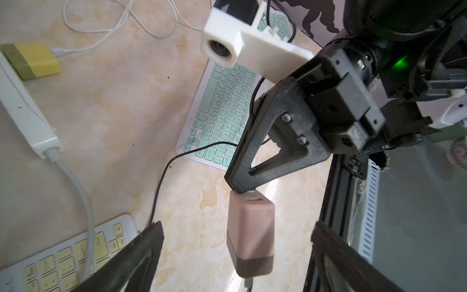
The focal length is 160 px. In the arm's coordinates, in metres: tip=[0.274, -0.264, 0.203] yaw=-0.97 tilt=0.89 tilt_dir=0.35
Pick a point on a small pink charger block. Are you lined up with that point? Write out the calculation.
Small pink charger block: at (250, 237)
Where the gripper would land, going straight down: (201, 218)
Error right in the picture ≈ 0.013 m
Error up in the picture ≈ -0.004 m
Picture right, in the arm's axes = (cos(yaw), sin(yaw)) = (cos(-0.97), sin(-0.97)) = (0.565, -0.825)
Picture up, in the arm's axes = (-sin(yaw), cos(yaw)) = (0.825, 0.565)
Move = error right · picture right + error up · picture up = 0.013 · (0.565, -0.825) + (-0.004) · (0.825, 0.565) = (0.004, -0.013) m
Goal = tip + move = (0.274, -0.264) + (0.004, -0.013) = (0.278, -0.277) m
Distance to move = √(0.004² + (-0.013)²) = 0.014 m
Lined up (within 0.02 m)? 0.014 < 0.02, so yes
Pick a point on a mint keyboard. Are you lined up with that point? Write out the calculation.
Mint keyboard: at (222, 108)
Where the gripper would land, going straight down: (201, 218)
Error right in the picture ≈ 0.029 m
Error up in the picture ≈ 0.196 m
Picture right, in the arm's axes = (cos(yaw), sin(yaw)) = (cos(-0.97), sin(-0.97)) = (0.565, -0.825)
Picture up, in the arm's axes = (-sin(yaw), cos(yaw)) = (0.825, 0.565)
Move = error right · picture right + error up · picture up = 0.029 · (0.565, -0.825) + 0.196 · (0.825, 0.565) = (0.178, 0.087) m
Goal = tip + move = (0.274, -0.264) + (0.178, 0.087) = (0.452, -0.177) m
Distance to move = √(0.178² + 0.087²) = 0.198 m
Lined up (within 0.02 m)? 0.198 ≥ 0.02, so no
